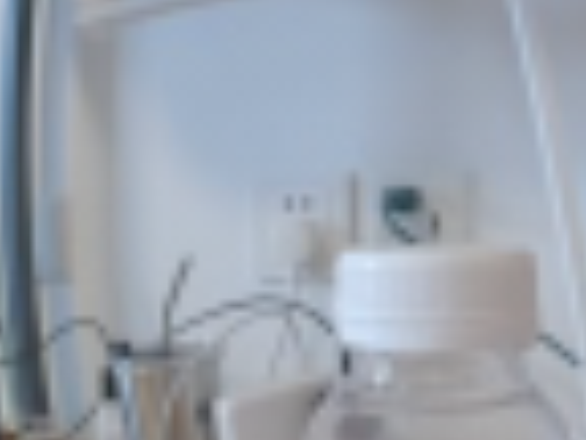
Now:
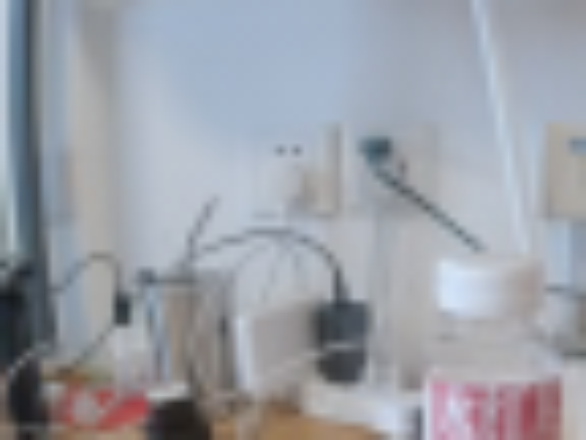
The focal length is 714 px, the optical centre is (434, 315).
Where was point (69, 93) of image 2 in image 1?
[65, 137]
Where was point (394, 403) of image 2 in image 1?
out of view
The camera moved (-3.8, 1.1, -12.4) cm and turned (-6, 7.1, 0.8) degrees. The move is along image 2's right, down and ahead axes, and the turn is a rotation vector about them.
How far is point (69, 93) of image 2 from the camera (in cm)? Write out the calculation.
Match in image 1: (65, 137)
Lens distortion: too large to triangulate
Depth ≈ 64.7 cm
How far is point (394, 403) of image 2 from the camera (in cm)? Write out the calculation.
Match in image 1: out of view, so can't triangulate
Depth ≈ 54.9 cm
